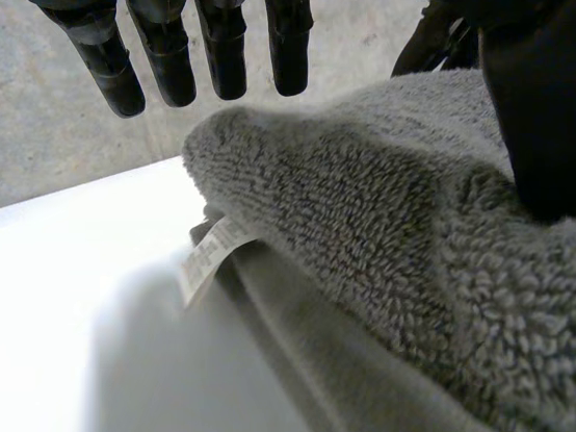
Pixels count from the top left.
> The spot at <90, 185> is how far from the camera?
54.9 cm
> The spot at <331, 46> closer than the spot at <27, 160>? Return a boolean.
False
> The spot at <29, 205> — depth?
50.8 cm
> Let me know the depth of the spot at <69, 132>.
55.3 cm
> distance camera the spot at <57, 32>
52.4 cm
